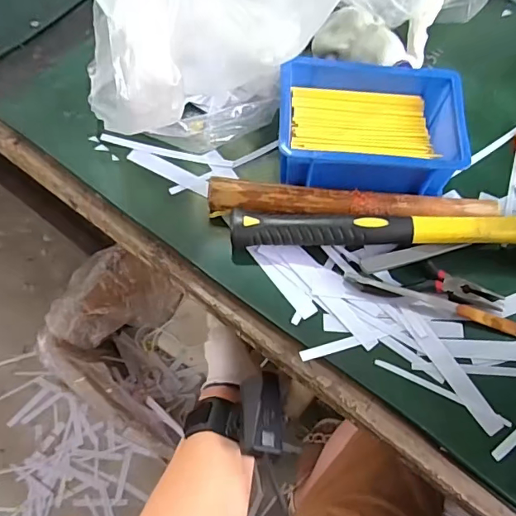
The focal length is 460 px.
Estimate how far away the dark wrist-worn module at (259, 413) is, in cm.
38.3
